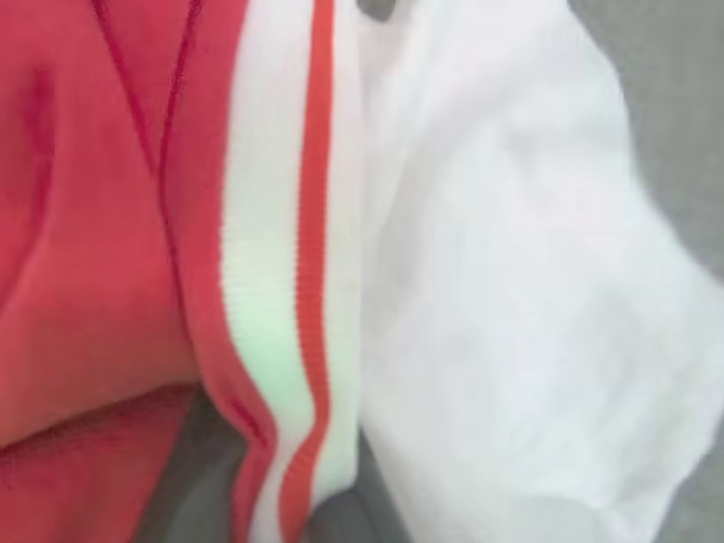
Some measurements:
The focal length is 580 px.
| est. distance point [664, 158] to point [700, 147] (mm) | 12 |
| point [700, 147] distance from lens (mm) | 176 |
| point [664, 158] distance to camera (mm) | 174 |
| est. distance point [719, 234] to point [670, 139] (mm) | 29 |
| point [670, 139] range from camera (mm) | 175 |
